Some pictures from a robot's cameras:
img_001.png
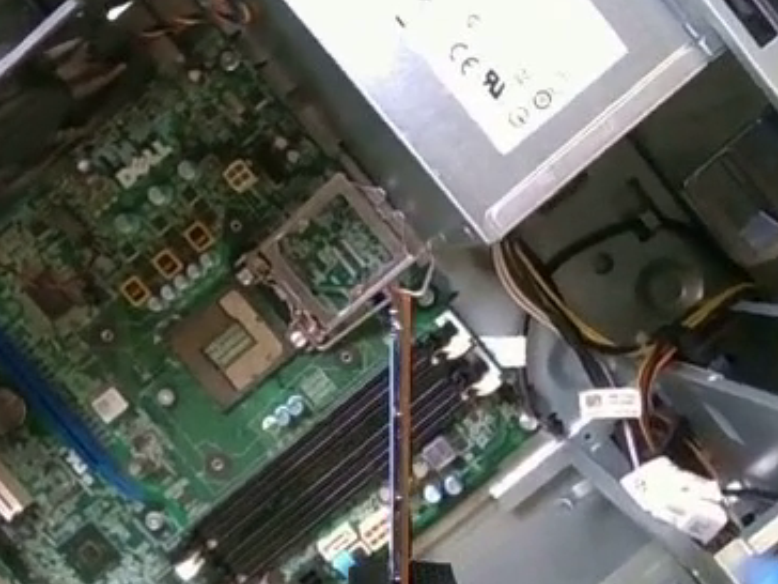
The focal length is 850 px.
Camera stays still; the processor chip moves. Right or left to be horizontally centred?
right
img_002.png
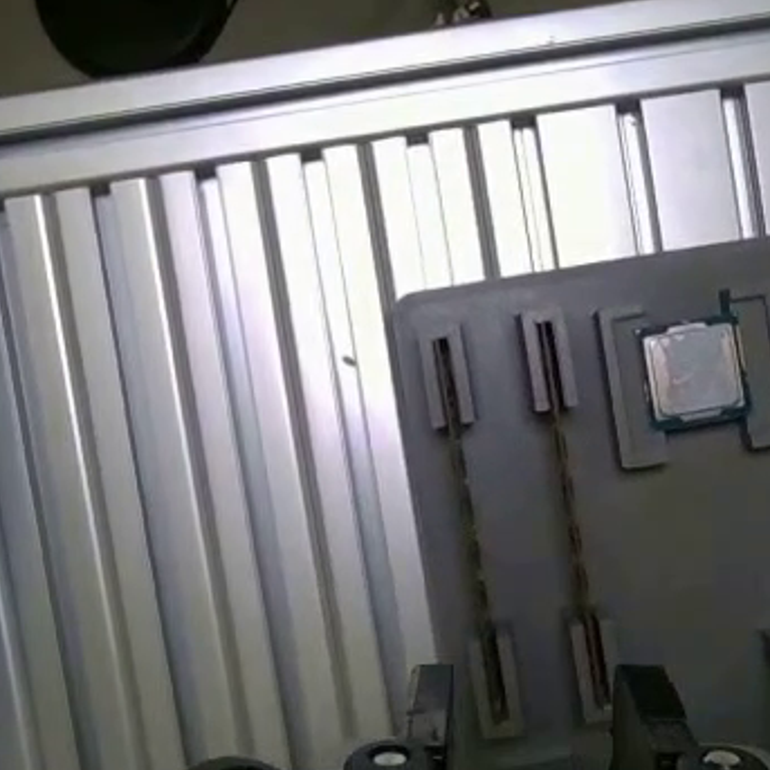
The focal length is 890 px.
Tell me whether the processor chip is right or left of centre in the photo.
right
